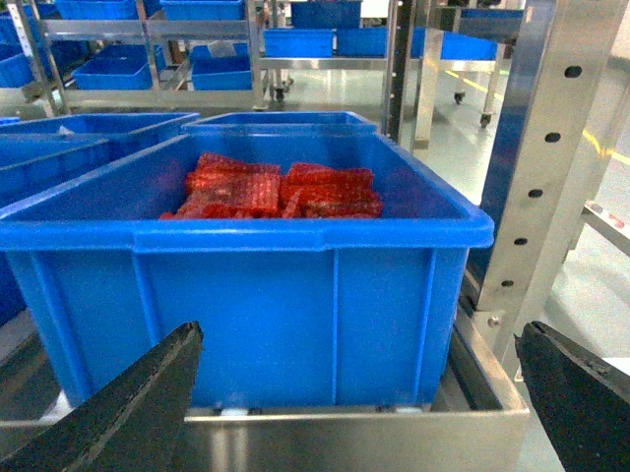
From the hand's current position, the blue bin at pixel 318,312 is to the left.
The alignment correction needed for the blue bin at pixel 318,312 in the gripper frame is 1.4 centimeters left and 11.4 centimeters down.
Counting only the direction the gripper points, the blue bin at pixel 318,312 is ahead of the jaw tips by 14.4 centimeters.
